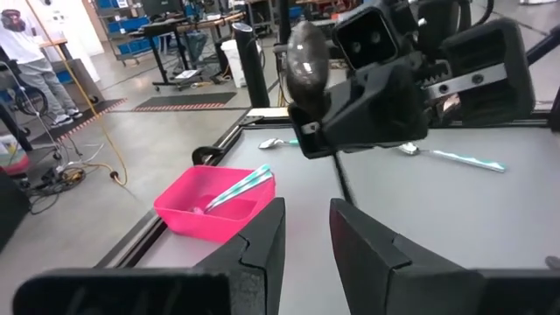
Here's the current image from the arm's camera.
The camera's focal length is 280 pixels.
Find the distance between the spot at x=382, y=255 and the camera. (Unit: m) The spot at x=382, y=255 lies at roughly 0.06 meters from the camera.
please estimate depth for the spot at x=256, y=108
(Unit: m) The spot at x=256, y=108 sits 2.14 meters from the camera.
Checking: how far is the spot at x=75, y=221 from my camera right now (m)? The camera is separated from the spot at x=75, y=221 by 2.05 meters.
Say the depth of the spot at x=133, y=161. (Unit: m) The estimated depth of the spot at x=133, y=161 from the camera is 2.71 meters.
Judging by depth only, is the spot at x=281, y=17 nearer to the viewer than the spot at x=65, y=28? Reply YES or NO. YES.
